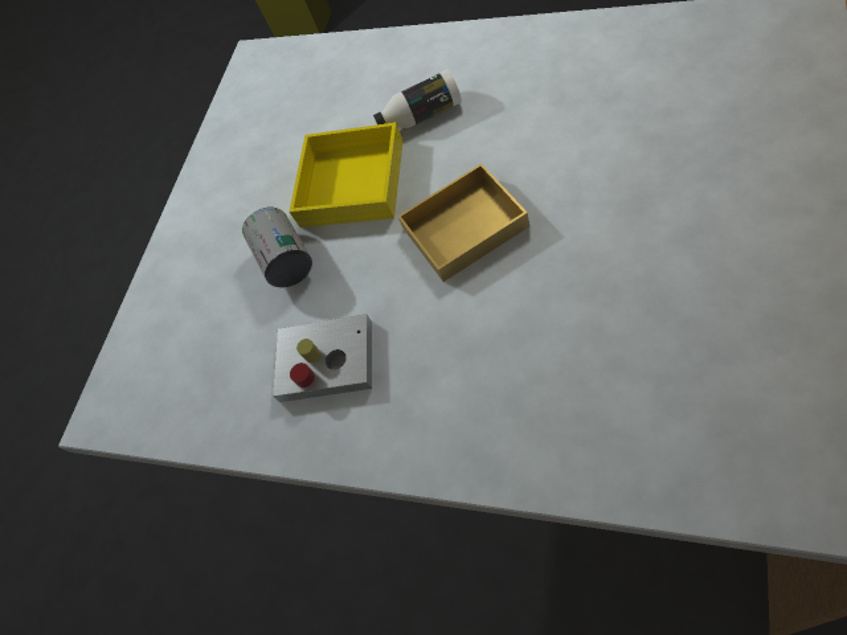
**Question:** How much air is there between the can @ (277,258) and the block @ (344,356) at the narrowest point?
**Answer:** 2.9 inches

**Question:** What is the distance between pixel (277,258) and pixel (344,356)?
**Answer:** 6.9 inches

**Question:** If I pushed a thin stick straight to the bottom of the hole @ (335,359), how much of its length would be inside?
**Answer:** 0.7 inches

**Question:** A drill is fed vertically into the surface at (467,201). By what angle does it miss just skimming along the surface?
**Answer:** 90 degrees

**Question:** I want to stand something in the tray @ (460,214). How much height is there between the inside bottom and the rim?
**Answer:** 1.1 inches

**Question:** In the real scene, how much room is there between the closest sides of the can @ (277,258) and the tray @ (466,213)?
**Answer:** 5.6 inches

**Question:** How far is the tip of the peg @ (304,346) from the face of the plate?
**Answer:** 1.1 inches

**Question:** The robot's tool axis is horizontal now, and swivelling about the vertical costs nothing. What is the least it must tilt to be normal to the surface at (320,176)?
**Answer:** 90 degrees

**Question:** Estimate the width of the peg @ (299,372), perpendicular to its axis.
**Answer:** 1.1 inches

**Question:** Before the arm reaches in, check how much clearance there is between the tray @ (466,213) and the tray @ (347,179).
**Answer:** 1.1 inches

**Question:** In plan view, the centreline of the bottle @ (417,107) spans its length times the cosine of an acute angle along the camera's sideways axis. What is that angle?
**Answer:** 21 degrees

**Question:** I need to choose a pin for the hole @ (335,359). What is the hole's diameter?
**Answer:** 1.2 inches

